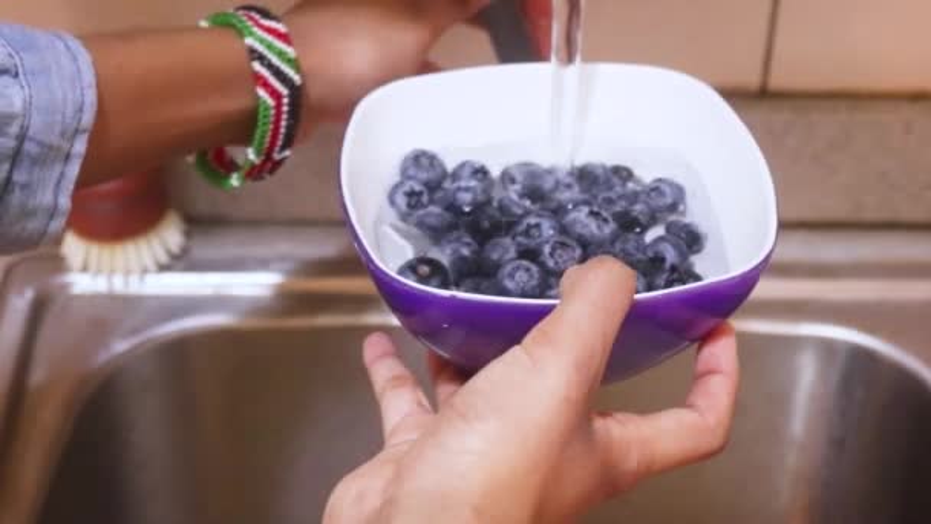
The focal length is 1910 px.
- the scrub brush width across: 5 centimeters
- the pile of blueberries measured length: 10 centimeters
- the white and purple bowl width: 15 centimeters
